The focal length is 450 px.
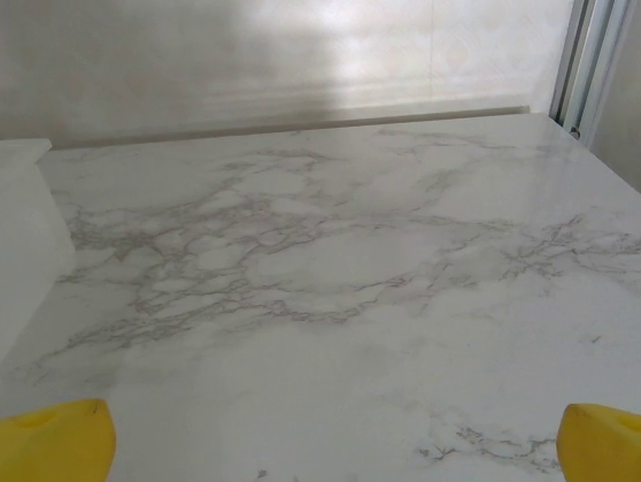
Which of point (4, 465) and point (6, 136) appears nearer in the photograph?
point (4, 465)

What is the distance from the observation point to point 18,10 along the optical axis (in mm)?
408

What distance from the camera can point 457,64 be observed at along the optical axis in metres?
0.456

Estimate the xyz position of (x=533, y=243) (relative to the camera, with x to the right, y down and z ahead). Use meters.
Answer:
(0.137, 0.001, 0.286)

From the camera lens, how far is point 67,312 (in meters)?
0.265

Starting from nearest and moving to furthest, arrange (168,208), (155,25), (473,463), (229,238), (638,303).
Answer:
(473,463) → (638,303) → (229,238) → (168,208) → (155,25)

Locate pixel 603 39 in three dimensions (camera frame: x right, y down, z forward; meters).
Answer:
(0.262, -0.186, 0.411)

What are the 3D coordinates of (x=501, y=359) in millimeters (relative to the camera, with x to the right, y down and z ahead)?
(88, 58, 216)

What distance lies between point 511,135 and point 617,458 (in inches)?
15.42

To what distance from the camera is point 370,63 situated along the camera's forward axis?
452 mm

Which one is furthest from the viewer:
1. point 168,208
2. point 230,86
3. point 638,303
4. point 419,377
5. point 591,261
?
point 230,86

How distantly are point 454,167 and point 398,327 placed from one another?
0.188 m

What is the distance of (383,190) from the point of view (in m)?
0.352

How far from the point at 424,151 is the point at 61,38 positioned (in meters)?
0.348

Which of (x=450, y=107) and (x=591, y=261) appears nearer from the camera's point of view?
(x=591, y=261)

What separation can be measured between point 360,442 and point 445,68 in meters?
0.391

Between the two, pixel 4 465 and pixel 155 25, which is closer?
pixel 4 465

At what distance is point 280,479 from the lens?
0.178m

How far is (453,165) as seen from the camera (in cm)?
37.8

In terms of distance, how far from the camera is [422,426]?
0.191 meters

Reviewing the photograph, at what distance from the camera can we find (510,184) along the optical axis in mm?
348

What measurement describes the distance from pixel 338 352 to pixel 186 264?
0.124 metres

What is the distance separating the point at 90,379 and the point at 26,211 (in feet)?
0.318
